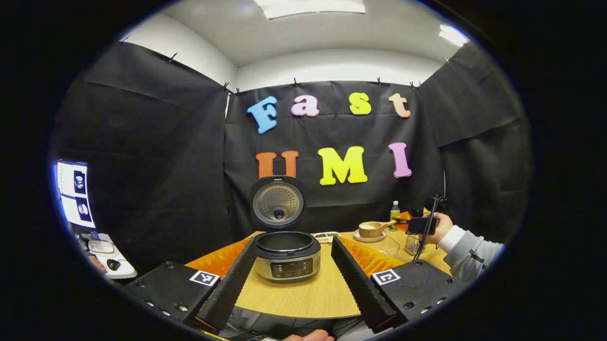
> Figure out whether the point at (x=247, y=202) or the point at (x=321, y=68) is nearer the camera.
point at (x=247, y=202)
> Please report the distance between the lens and the point at (x=398, y=194). Use cm. No need to be exact.
100
> Hey, which is nearer the camera, the point at (x=267, y=215) or the point at (x=306, y=63)?
point at (x=267, y=215)
> What's the camera depth reading for the point at (x=336, y=212)? Use cm. No need to be exact.
105
> If you measured straight from the point at (x=185, y=76) to the point at (x=336, y=212) with a ruler, what would you get? Use cm. No need to be exact.
154
> Is it more than 140cm from the camera to the point at (x=185, y=76)?
no
> Between the point at (x=398, y=194) and the point at (x=267, y=215), how far is it? Use cm. No need to be exact.
94
